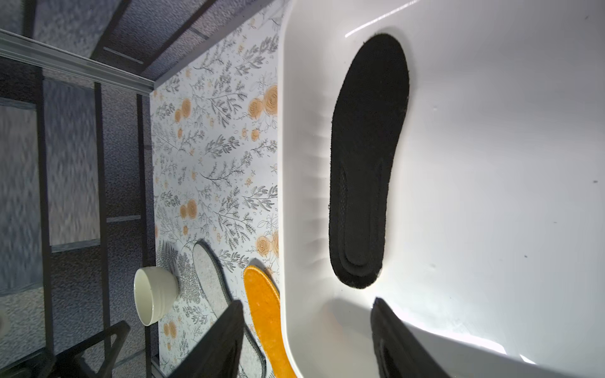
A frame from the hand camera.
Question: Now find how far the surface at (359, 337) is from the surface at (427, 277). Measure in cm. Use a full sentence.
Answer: The 3D distance between the surface at (427, 277) and the surface at (359, 337) comes to 10.1 cm.

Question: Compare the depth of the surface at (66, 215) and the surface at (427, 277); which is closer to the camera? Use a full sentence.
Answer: Comparing how far the surface at (66, 215) and the surface at (427, 277) are from the camera, the nearer is the surface at (427, 277).

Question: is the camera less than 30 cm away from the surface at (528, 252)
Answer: yep

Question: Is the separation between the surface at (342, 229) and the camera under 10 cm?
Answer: nope

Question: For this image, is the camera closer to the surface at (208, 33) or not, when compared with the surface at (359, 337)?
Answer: nope

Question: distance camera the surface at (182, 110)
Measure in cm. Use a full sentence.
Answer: The distance between the lens and the surface at (182, 110) is 47.0 cm.

